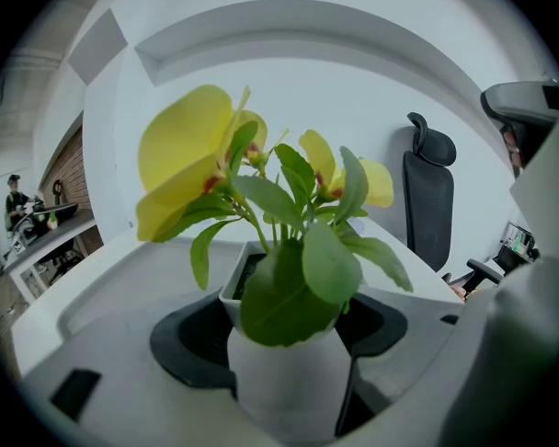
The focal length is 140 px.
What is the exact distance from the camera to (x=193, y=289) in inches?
6.41

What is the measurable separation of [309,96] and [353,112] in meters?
0.171

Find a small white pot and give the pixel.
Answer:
(281, 374)

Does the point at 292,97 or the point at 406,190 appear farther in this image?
the point at 292,97

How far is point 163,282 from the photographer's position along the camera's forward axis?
16.2cm

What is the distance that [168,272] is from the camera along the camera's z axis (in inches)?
7.18

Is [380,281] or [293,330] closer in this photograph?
[293,330]

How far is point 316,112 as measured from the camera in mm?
396

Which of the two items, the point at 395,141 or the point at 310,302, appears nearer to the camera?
the point at 310,302

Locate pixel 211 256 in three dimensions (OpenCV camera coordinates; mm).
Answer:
(-118, 57, 223)

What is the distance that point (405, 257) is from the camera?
233 millimetres

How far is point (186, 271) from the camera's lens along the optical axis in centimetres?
19.0

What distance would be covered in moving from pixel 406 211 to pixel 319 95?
48.4 cm

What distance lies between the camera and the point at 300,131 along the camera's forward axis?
1.394 feet

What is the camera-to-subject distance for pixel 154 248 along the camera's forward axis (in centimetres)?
23.1

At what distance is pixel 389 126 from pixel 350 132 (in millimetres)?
182

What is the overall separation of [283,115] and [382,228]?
0.493 metres

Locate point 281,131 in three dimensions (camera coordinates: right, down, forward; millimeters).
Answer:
(8, -322, 427)
